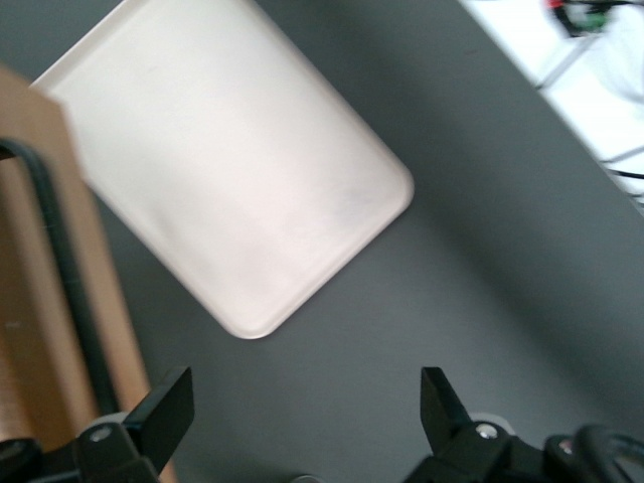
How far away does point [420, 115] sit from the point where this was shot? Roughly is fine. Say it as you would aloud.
forty-six centimetres
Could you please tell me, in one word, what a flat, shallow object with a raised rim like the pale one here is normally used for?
Carrying
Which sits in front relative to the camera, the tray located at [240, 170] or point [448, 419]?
point [448, 419]
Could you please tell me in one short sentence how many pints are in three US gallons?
There are 24 US pints in three US gallons.
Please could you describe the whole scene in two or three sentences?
A pale, shallow tray with rounded corners lies at an angle on a plain grey surface. A wooden item with a dark curved strip is at the left edge, and some cables sit on a bright area in the top right corner. Two black gripper fingers reach in from the bottom of the view.
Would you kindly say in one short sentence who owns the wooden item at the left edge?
I can't tell who owns it from the photo.
